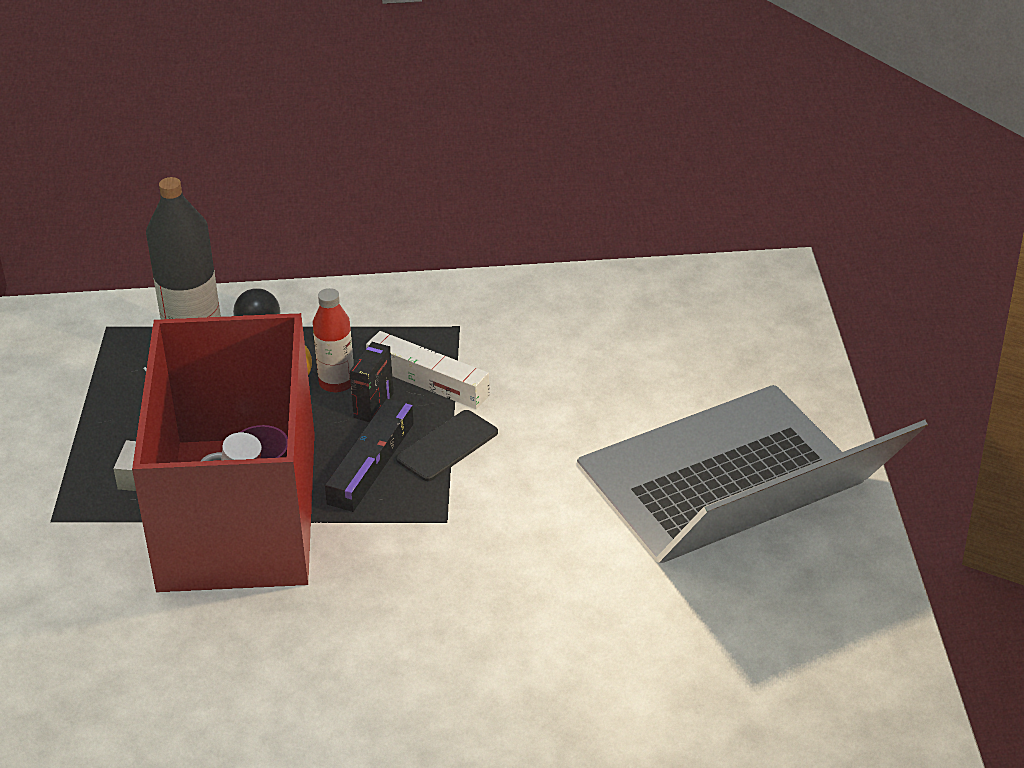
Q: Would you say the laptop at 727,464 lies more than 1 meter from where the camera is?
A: yes
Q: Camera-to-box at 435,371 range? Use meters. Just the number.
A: 2.84
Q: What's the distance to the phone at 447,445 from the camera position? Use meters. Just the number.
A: 2.77
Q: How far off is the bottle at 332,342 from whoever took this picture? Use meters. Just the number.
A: 2.81
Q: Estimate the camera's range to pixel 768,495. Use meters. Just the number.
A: 2.48
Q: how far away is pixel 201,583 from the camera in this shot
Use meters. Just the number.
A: 2.57
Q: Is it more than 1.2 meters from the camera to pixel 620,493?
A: yes
